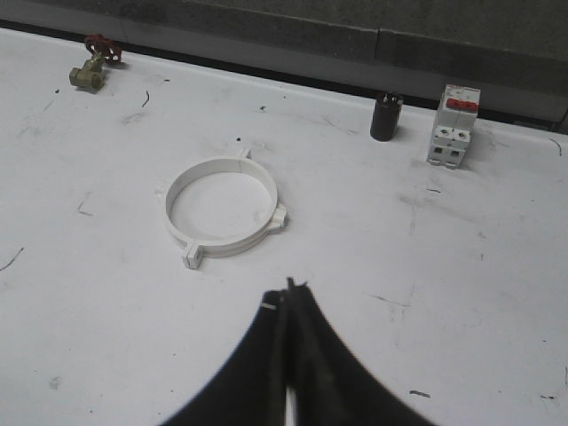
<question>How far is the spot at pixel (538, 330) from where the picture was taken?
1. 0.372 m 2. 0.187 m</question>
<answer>1.</answer>
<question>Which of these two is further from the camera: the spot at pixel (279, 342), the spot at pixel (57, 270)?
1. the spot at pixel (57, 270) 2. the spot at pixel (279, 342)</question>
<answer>1.</answer>
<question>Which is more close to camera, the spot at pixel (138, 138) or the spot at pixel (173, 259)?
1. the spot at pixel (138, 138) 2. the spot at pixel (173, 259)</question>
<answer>2.</answer>
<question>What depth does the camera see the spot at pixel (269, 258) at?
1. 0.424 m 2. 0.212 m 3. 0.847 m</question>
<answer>1.</answer>
